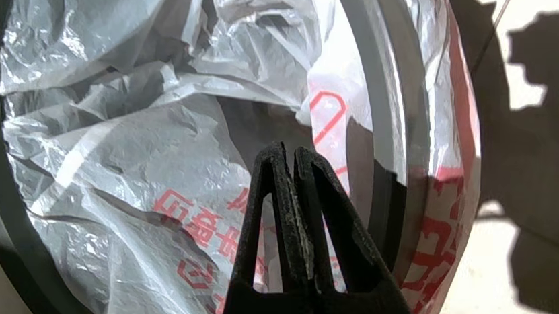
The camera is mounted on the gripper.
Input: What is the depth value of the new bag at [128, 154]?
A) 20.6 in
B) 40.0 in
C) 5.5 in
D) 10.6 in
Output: D)
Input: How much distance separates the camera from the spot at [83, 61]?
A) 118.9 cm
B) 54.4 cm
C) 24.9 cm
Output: C)
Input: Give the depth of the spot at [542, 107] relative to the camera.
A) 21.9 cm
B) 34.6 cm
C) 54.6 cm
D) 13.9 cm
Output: B)
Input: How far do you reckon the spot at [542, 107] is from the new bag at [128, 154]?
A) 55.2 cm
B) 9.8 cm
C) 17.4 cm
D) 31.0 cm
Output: D)
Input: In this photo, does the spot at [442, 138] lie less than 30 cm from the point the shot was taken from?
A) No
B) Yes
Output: B)
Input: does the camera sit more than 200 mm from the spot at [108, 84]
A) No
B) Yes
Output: B)
